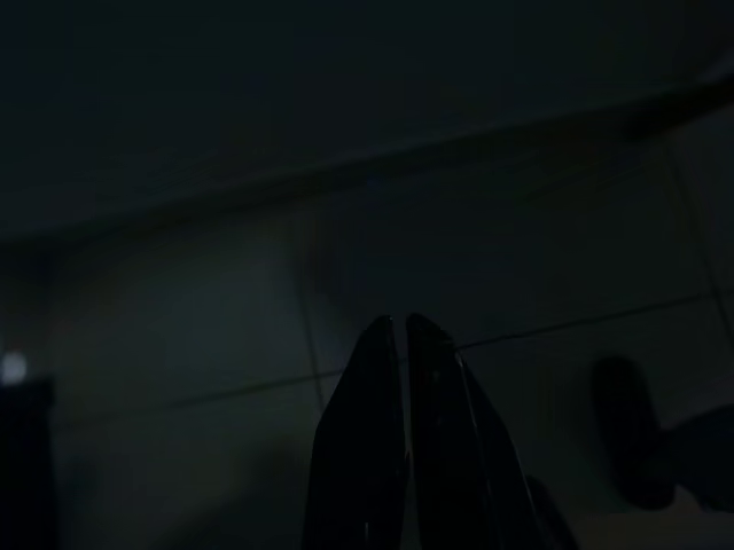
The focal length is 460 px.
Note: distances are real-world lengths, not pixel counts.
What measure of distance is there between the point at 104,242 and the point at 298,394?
1.452ft

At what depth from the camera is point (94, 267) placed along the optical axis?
0.772m

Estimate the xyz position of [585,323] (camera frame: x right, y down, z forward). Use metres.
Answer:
(0.292, 0.064, 0.610)

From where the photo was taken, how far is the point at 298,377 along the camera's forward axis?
628mm

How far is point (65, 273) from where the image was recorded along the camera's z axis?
77.3 cm

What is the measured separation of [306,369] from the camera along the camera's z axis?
0.628m

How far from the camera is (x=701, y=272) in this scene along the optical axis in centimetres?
61.4

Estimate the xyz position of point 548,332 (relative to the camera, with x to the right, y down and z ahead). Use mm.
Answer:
(242, 76, 610)

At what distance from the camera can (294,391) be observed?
628mm

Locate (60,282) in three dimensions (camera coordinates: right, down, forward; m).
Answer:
(-0.520, 0.012, 0.769)

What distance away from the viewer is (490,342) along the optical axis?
0.611 meters

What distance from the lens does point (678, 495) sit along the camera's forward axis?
0.575 metres

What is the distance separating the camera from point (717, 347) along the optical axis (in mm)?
599
